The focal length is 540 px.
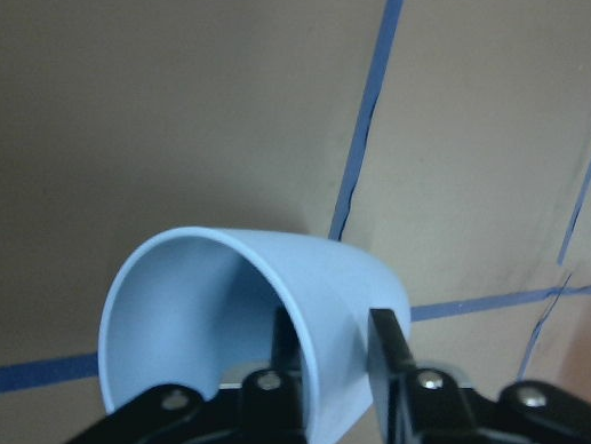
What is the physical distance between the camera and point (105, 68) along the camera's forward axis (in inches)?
6.26

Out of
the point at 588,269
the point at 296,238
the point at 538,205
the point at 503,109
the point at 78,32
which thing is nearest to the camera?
the point at 78,32

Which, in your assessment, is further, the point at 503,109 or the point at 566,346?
the point at 566,346

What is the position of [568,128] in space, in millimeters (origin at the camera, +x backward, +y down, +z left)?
(-341, -60, -175)

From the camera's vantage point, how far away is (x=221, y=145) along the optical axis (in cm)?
19.2

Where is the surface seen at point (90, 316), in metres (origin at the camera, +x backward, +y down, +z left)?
(-0.183, 0.032, 0.070)

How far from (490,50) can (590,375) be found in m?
0.39

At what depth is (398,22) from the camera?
22.4cm

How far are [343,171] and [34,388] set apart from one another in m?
0.14

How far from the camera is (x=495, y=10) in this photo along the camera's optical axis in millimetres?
259

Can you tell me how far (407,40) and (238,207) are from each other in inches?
4.12

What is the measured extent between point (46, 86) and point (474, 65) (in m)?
0.20

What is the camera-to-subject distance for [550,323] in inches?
16.59

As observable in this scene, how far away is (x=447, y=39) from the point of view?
0.804 ft

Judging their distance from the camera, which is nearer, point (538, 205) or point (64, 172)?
point (64, 172)

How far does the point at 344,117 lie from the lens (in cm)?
22.3

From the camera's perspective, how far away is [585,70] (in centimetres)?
33.0

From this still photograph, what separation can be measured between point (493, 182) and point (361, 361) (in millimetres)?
195

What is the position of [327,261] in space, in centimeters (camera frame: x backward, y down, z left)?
(-16.0, 1.2, -1.0)

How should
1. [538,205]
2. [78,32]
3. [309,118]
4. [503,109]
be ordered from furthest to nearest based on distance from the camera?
[538,205] → [503,109] → [309,118] → [78,32]

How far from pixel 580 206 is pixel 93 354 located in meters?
0.35

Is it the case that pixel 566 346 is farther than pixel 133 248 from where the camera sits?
Yes

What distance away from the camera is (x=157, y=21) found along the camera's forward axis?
6.43 inches
